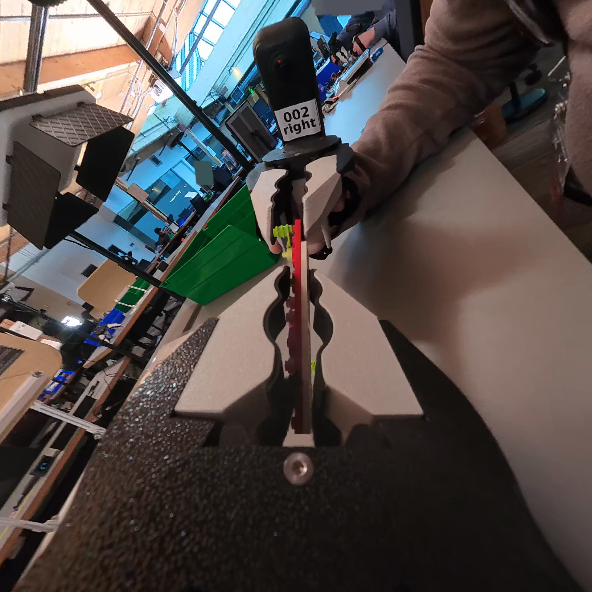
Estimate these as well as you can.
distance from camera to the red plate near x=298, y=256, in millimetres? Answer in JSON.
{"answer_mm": 137}
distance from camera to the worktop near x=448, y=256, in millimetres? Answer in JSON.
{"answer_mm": 198}
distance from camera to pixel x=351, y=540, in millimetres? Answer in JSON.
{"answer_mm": 41}
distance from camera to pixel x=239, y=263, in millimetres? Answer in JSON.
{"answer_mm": 447}
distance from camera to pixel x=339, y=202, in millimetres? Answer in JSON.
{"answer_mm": 237}
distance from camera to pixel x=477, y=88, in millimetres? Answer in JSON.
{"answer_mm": 259}
